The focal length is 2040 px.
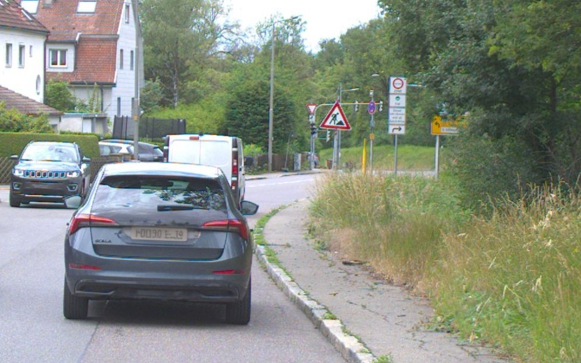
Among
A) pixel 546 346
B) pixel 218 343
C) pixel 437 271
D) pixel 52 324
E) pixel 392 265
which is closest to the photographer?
pixel 546 346

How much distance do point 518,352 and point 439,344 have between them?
35.8 inches

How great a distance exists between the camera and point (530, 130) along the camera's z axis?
37.5m

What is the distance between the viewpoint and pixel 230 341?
56.0ft

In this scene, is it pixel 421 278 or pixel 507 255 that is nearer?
pixel 507 255

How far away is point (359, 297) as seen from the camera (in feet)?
71.1

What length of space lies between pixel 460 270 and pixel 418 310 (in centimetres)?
190

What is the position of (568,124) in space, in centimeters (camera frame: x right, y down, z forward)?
(500, -103, 3700)

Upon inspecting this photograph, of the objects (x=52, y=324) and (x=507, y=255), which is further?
(x=52, y=324)

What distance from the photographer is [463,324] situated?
1755cm

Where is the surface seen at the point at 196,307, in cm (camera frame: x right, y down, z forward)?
(-85, 112, 1828)

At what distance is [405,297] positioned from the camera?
2191 cm

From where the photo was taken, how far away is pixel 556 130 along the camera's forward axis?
37.4 metres

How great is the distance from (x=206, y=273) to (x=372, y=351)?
7.65ft

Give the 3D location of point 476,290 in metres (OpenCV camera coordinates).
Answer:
(1.62, 0.95, 17.91)

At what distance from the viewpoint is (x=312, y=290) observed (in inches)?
919

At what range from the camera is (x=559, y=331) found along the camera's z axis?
14.0m

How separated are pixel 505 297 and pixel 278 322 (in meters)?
2.88

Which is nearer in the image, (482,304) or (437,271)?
(482,304)

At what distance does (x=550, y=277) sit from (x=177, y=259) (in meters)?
3.17

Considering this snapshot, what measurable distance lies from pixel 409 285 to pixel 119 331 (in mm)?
6888

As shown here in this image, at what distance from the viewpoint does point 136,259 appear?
17.5 metres

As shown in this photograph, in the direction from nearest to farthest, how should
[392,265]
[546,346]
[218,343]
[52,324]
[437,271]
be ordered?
[546,346], [218,343], [52,324], [437,271], [392,265]
